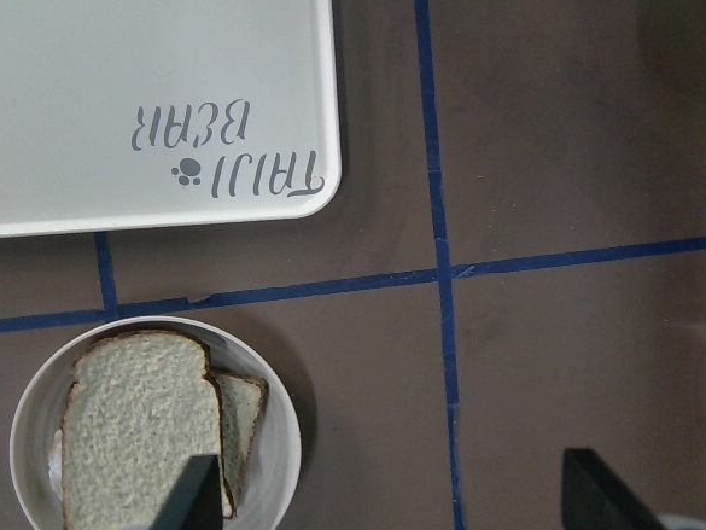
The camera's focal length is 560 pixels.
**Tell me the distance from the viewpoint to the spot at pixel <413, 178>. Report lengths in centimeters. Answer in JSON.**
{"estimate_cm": 41.7}

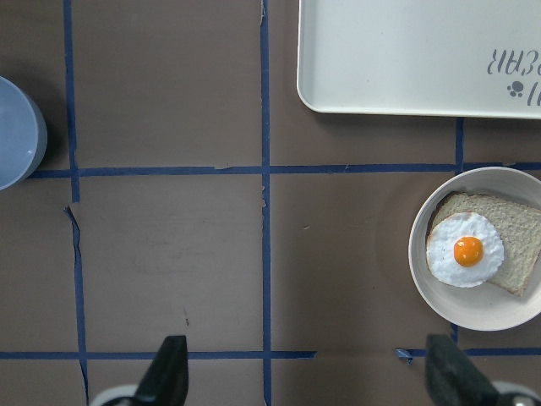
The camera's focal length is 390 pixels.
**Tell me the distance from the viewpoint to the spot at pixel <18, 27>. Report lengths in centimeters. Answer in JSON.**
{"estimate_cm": 48.5}

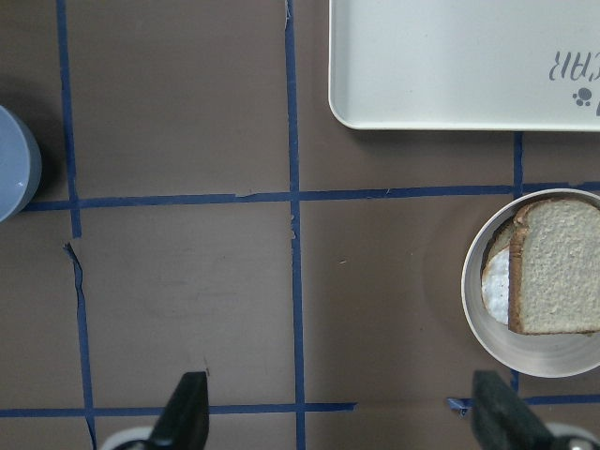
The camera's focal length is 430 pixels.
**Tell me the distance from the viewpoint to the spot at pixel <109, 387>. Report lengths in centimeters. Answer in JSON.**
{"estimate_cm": 49.8}

